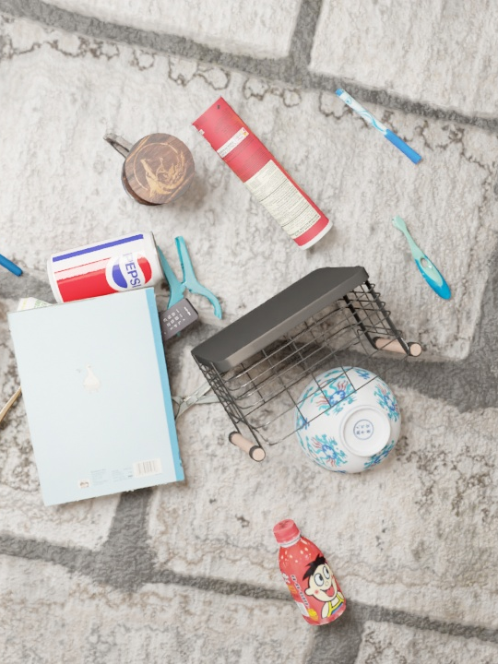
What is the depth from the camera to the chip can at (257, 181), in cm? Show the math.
Edges: (205, 110), (319, 240)
Actual size parallel to the image plane ≈ 21.7 cm
Apparent size = sqrt((319 - 205)^2 + (240 - 110)^2) = 173 px
Focal length ≈ 850 px
Depth = focal length * actual size / apparent size = 850 * 21.7 / 173 = 106.6 cm
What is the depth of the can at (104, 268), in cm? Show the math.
Edges: (48, 278), (157, 257)
Actual size parallel to the image plane ≈ 13.5 cm
Apparent size = sqrt((157 - 48)^2 + (278 - 257)^2) = 111 px
Depth = focal length * actual size / apparent size = 850 * 13.5 / 111 = 103.4 cm
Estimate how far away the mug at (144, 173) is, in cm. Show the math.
Edges: (105, 134), (188, 187)
Actual size parallel to the image plane ≈ 11.8 cm
Apparent size = sqrt((188 - 105)^2 + (187 - 134)^2) = 98 px
Depth = focal length * actual size / apparent size = 850 * 11.8 / 98 = 102.3 cm
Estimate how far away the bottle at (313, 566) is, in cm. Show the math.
Edges: (280, 520), (331, 622)
Actual size parallel to the image plane ≈ 15.0 cm
Apparent size = sqrt((331 - 280)^2 + (622 - 520)^2) = 114 px
Depth = focal length * actual size / apparent size = 850 * 15.0 / 114 = 111.8 cm
